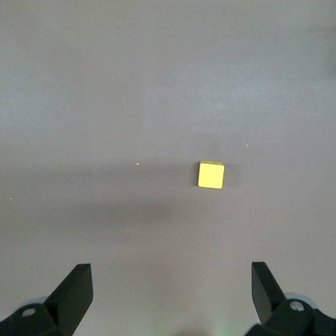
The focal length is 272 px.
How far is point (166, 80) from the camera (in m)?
0.58
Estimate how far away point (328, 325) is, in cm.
10.0
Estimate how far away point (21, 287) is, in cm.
67.9
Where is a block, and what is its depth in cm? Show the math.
Location: (210, 175)
Edge pixels: (197, 173), (224, 176)
Apparent size = sqrt((224 - 197)^2 + (176 - 173)^2) = 27 px
True size ≈ 5.5 cm
Distance = focal length * true size / apparent size = 272 * 5.5 / 27 = 55.4 cm
